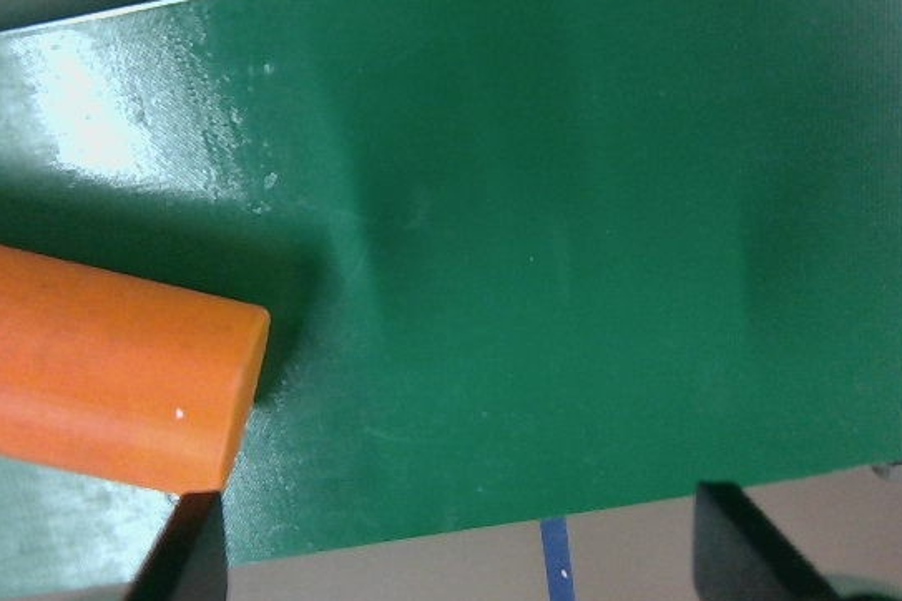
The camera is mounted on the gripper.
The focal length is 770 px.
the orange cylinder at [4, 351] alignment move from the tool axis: 9.2 cm to the left, 3.2 cm up
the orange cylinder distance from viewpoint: 15.7 cm
